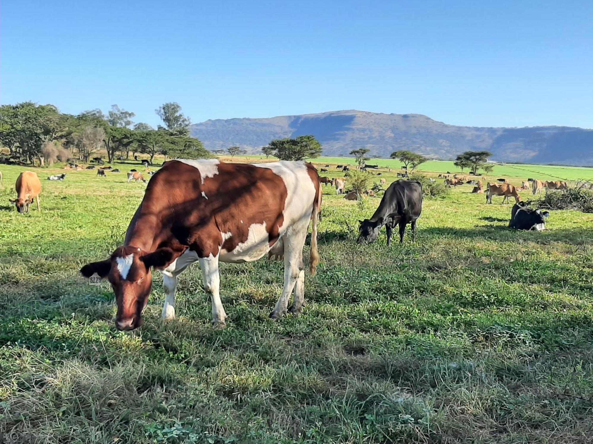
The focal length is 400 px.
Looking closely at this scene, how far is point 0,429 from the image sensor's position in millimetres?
2697

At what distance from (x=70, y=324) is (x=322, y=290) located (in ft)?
10.9

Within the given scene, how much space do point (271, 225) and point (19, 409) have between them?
3067 mm

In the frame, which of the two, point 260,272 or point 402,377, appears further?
point 260,272

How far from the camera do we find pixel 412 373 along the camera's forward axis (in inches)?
142

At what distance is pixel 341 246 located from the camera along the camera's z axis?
9.61 m

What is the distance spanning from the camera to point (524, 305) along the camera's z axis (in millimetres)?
5574

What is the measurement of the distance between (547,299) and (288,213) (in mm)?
3899

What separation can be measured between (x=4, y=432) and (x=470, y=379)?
3.50m

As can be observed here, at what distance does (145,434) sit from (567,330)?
181 inches

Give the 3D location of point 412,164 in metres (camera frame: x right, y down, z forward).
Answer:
(19.83, -9.88, 68.81)

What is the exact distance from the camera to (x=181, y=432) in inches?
107

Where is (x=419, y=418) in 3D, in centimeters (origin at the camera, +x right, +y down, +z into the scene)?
(90, 144, 295)

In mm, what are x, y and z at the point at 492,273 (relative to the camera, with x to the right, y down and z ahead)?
(3519, 924, 7219)

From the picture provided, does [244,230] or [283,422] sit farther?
[244,230]

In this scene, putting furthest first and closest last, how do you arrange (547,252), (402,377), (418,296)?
(547,252) → (418,296) → (402,377)

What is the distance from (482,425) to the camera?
293 centimetres

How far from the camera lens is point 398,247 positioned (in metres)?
9.67

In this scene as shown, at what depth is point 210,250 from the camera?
450 centimetres

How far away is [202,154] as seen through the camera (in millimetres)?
62594

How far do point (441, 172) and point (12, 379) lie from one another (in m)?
83.4

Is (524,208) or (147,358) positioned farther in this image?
(524,208)

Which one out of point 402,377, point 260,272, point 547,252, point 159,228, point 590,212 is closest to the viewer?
point 402,377
